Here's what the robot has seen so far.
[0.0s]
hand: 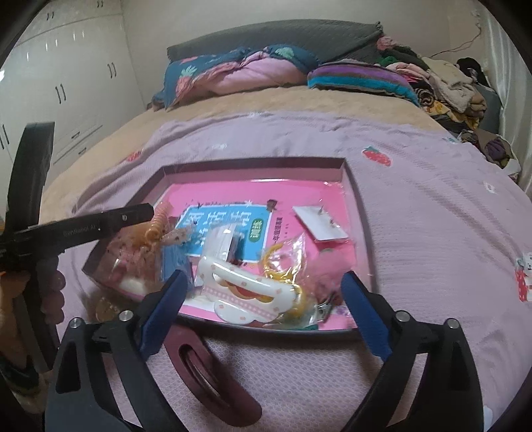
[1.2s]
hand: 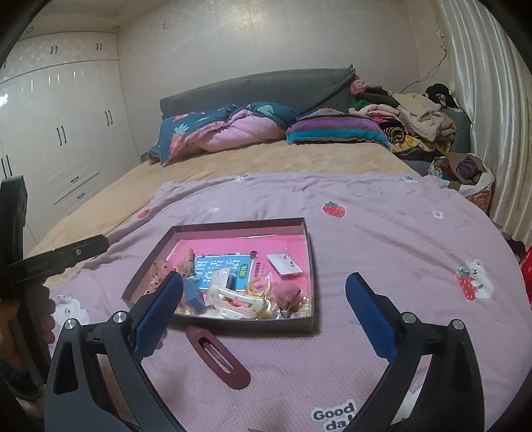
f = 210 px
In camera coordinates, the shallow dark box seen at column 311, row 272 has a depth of 28 cm.
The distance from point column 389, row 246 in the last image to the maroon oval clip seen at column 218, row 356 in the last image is 34 cm.
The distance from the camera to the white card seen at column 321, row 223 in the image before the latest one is 21 cm.
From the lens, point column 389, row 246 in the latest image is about 33 cm away.
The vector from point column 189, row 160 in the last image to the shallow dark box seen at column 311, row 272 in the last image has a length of 125 cm.
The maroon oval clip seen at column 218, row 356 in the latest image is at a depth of 21 cm.
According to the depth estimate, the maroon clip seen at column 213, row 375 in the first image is 11 cm from the camera.
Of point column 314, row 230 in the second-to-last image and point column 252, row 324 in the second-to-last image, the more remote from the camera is point column 314, row 230 in the second-to-last image.
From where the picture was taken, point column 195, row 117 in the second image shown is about 128 cm away.
